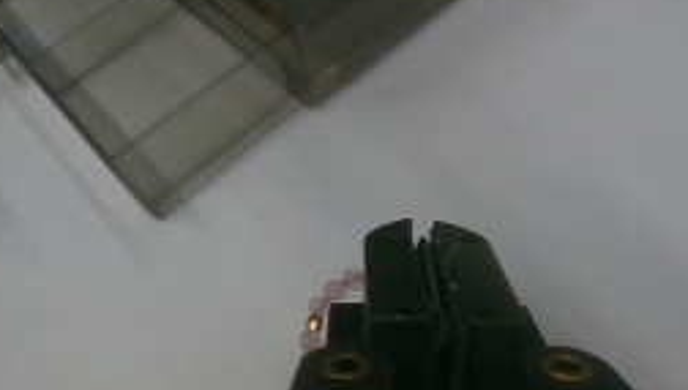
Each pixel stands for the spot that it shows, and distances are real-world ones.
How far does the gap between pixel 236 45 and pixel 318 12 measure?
2.29 inches

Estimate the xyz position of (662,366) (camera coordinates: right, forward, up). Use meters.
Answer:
(0.086, 0.155, -0.047)

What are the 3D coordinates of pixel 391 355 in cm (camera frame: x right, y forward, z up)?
(0.6, 7.6, -2.1)

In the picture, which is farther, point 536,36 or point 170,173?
point 536,36

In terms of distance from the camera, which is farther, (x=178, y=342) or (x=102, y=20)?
(x=102, y=20)

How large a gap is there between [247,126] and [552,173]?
0.105m

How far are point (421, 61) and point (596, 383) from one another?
0.568 feet

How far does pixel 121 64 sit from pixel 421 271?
7.61 inches

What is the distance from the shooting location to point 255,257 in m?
0.189

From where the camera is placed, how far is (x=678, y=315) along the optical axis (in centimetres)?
16.2

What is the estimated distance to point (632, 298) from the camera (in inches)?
6.54

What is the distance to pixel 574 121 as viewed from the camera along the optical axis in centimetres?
20.2

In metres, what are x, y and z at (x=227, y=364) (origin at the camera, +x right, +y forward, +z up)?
(-0.034, 0.171, -0.050)

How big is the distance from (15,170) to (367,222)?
132 millimetres

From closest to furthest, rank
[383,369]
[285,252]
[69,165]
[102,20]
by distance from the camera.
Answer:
[383,369], [285,252], [69,165], [102,20]

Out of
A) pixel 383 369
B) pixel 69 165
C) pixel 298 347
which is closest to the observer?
pixel 383 369

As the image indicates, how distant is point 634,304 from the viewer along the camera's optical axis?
0.542 ft

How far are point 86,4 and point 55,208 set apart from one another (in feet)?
0.338

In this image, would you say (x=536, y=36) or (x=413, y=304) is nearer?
(x=413, y=304)

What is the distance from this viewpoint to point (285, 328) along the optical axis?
0.175 metres

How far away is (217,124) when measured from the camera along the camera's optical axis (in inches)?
7.97

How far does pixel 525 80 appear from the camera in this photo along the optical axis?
0.703ft

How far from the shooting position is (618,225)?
0.179m
